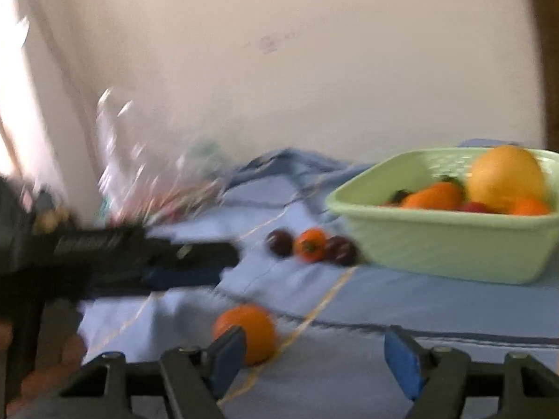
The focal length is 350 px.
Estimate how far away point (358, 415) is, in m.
0.151
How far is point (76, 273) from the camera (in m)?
0.160
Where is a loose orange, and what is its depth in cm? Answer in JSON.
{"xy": [261, 333], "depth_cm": 19.1}
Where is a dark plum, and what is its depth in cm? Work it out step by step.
Pixel: (279, 243)
Endpoints: (280, 228), (280, 258)
Span in pixels = 258 - 228 = 30 px
True span ≈ 2.7 cm
Distance = focal length × true span / span in pixels = 350 × 2.7 / 30 = 31.5 cm
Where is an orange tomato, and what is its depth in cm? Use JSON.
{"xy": [311, 244], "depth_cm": 28.5}
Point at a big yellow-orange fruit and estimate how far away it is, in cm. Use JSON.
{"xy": [507, 178], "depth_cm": 22.8}
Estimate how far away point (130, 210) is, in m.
0.506
